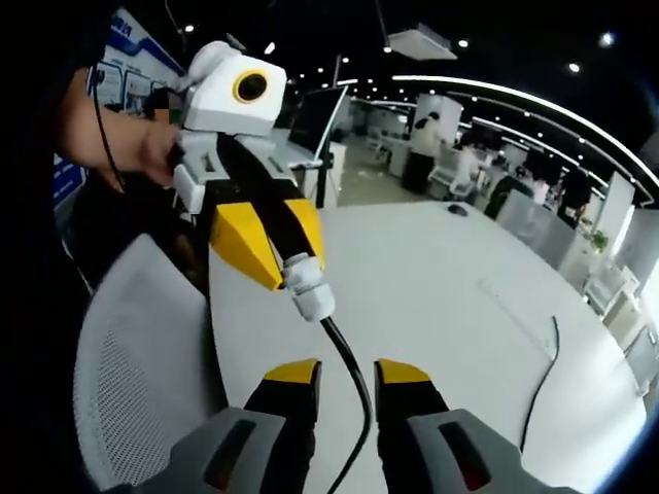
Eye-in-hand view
Which object, the spot at [257, 261] or the spot at [350, 187], has more distance to the camera?
(A) the spot at [257, 261] (B) the spot at [350, 187]
Answer:
(B)
camera to the spot at [175, 305] longer than camera to the spot at [164, 319]?
(A) No (B) Yes
Answer:
(B)
What's the range from the camera to the spot at [185, 233]?
(A) 43 centimeters (B) 121 centimeters (C) 72 centimeters
Answer:
(C)
I'd like the distance from the camera to the spot at [335, 149].
(A) 86 centimeters (B) 182 centimeters
Answer:
(B)
In this image, is the spot at [231, 114] over 9 centimeters away from the camera?
(A) Yes (B) No
Answer:
(A)
